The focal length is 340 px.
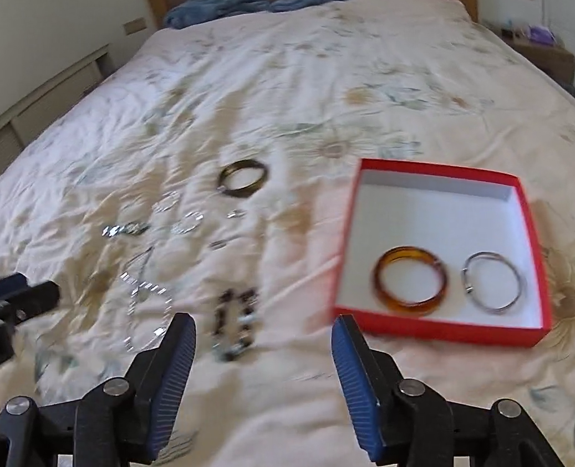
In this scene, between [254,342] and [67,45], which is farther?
[67,45]

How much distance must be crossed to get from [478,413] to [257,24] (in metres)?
1.502

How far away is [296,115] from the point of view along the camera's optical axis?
1.992ft

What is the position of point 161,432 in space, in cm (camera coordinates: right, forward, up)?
(-2.8, 6.5, -4.6)

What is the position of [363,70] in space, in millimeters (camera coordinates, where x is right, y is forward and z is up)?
(186, 738, 388)

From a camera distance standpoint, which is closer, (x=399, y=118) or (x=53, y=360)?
(x=53, y=360)

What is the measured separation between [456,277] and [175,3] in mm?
2066

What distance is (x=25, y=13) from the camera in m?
1.139

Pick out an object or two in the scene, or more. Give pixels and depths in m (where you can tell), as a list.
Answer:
- floral cream cover (311, 90): 0.685 m
- silver bangle (492, 283)
- black beaded bracelet (236, 325)
- red box (532, 246): 0.290 m
- amber bangle (411, 289)
- silver chain necklace (147, 306)

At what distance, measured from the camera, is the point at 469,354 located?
0.252 metres

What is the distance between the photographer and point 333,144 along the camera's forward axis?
1.661ft

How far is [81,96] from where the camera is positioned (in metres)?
1.715

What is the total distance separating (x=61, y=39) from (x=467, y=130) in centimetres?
214.0

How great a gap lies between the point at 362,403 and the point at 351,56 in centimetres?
93.1

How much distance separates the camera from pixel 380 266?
0.327m

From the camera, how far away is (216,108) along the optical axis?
0.641 m

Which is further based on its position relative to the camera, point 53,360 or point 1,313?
point 53,360

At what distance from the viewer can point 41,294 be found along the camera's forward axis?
161 millimetres
